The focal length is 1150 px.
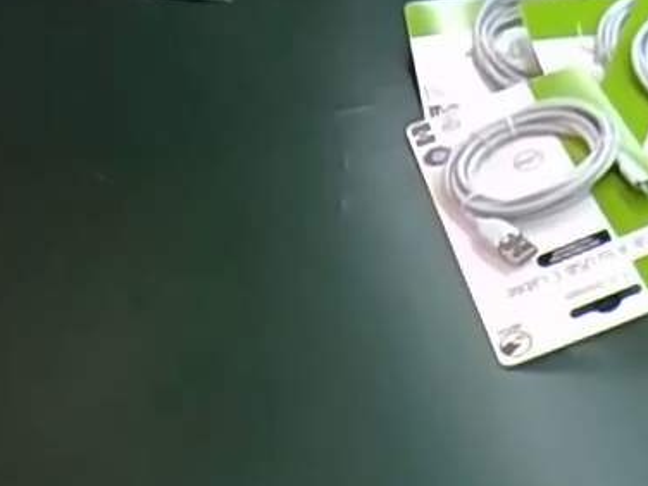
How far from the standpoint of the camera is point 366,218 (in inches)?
22.61

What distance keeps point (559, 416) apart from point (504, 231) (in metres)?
0.117

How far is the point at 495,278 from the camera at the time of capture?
0.499 metres

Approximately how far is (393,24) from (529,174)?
0.634 feet

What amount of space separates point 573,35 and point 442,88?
0.076 metres

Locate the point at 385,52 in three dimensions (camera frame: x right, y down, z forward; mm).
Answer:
(37, -114, 681)

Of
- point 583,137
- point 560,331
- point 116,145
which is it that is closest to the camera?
point 560,331

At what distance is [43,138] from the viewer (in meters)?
1.012

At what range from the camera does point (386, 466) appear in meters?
0.601

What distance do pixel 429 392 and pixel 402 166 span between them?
0.378 ft

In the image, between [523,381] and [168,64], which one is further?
[168,64]

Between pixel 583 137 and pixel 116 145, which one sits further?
pixel 116 145

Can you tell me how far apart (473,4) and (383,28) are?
2.73 inches

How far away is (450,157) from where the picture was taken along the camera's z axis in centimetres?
56.7

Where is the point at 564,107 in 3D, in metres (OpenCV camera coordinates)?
(0.115, -0.065, 0.542)

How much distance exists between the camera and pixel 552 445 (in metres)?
0.577

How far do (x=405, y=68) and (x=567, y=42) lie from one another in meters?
0.101

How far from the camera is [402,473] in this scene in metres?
0.598

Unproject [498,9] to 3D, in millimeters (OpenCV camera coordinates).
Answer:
(97, -130, 629)

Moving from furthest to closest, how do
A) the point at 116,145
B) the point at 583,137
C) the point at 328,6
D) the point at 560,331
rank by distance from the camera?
the point at 116,145, the point at 328,6, the point at 583,137, the point at 560,331

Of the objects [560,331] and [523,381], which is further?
[523,381]

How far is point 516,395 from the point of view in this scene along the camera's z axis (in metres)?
0.573

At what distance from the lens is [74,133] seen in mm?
992
